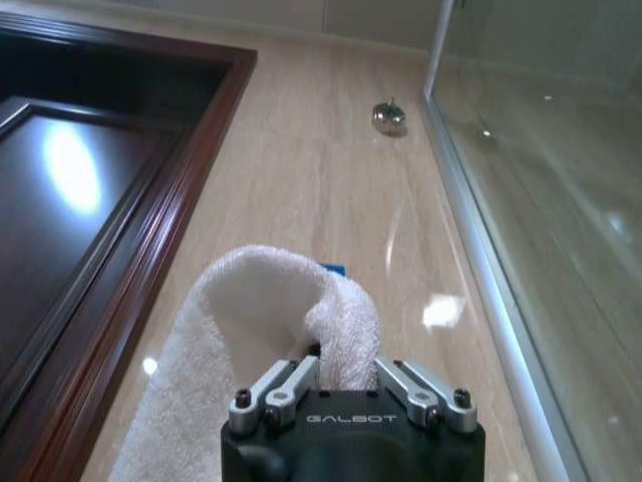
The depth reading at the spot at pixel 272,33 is 119.7 centimetres.
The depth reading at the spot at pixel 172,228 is 53.6 centimetres.
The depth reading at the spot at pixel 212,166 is 67.6 centimetres.
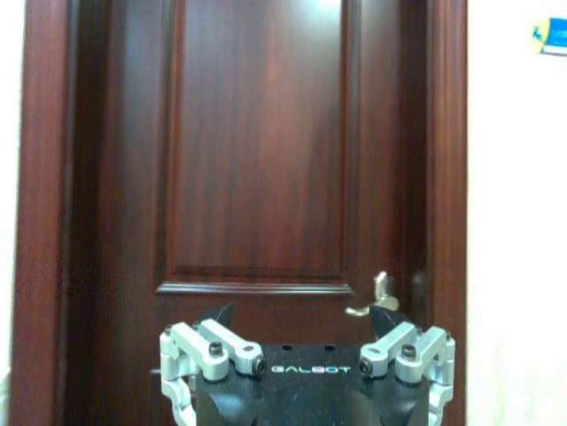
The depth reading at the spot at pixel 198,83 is 63.7 centimetres.
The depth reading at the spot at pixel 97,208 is 58.7 centimetres.
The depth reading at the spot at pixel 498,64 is 61.6 centimetres.
